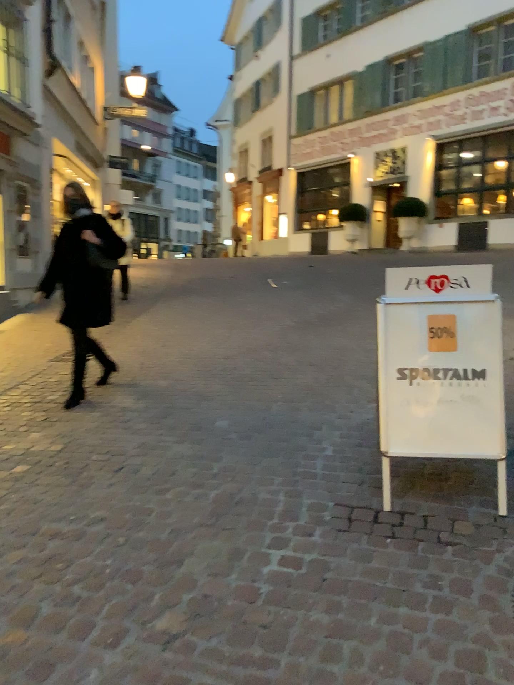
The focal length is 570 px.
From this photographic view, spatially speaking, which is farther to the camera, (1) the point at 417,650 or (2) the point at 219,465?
(2) the point at 219,465

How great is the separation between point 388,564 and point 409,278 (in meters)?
1.28

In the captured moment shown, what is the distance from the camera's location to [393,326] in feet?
8.75

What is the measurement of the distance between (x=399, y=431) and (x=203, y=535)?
994 millimetres

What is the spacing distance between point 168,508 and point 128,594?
2.08 feet

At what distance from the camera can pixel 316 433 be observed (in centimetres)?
346

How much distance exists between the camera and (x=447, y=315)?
2.62 meters

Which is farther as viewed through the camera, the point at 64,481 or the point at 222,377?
the point at 222,377

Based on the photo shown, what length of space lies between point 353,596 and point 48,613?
1071 millimetres

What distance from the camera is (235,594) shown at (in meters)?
2.02

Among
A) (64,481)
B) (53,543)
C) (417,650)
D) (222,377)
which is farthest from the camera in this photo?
(222,377)

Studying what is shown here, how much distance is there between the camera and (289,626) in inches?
72.8

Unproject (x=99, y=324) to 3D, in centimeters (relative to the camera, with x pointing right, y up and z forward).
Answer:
(-123, 9, 443)

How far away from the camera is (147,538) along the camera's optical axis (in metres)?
2.42

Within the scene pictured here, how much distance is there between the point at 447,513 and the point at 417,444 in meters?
0.32

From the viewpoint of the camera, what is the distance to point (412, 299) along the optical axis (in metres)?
2.67

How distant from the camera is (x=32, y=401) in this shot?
4.51m

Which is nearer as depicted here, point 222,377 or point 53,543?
point 53,543

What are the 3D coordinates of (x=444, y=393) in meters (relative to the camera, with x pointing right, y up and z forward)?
(0.86, -0.27, 2.58)

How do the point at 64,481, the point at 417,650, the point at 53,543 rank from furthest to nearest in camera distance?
the point at 64,481
the point at 53,543
the point at 417,650

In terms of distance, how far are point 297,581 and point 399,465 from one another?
1.00 m

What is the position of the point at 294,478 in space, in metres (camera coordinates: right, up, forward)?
(0.20, -0.74, 2.90)

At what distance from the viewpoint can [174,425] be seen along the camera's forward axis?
3721mm
